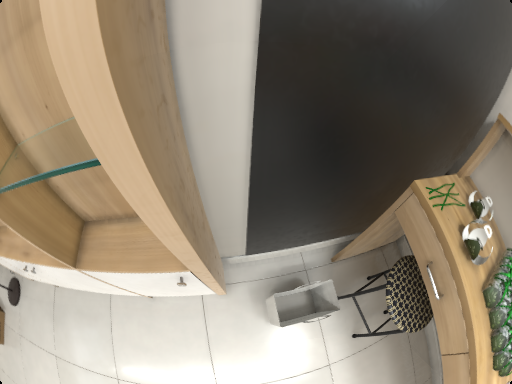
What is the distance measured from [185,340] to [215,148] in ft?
3.207

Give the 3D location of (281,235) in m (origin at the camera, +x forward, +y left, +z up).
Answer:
(0.818, -0.111, -0.190)

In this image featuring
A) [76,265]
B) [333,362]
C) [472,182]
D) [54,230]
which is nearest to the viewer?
[54,230]

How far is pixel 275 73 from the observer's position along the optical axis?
0.875ft

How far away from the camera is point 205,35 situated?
0.203m

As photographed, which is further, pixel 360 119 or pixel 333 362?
pixel 333 362

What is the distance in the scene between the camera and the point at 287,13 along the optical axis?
0.185 m

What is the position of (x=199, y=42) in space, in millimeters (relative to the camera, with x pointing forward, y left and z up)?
(210, 82, 216)

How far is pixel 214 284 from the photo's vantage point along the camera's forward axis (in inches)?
24.45

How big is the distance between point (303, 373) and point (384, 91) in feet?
3.997

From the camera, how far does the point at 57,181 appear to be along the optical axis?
30.3 cm

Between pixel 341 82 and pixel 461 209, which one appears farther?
pixel 461 209

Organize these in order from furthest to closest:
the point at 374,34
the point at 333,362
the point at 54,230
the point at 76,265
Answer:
1. the point at 333,362
2. the point at 76,265
3. the point at 54,230
4. the point at 374,34

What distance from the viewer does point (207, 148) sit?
1.245 ft

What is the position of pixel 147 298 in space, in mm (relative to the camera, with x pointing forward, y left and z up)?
(849, 615, -604)

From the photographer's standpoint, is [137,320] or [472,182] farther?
[137,320]

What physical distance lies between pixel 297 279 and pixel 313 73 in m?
1.014

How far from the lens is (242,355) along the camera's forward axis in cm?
72.4

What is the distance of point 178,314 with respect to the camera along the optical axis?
2.706 ft

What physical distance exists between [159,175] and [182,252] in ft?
0.623

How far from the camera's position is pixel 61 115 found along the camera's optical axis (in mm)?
198

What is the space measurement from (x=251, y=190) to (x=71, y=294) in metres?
1.445

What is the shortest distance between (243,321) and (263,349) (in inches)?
7.51
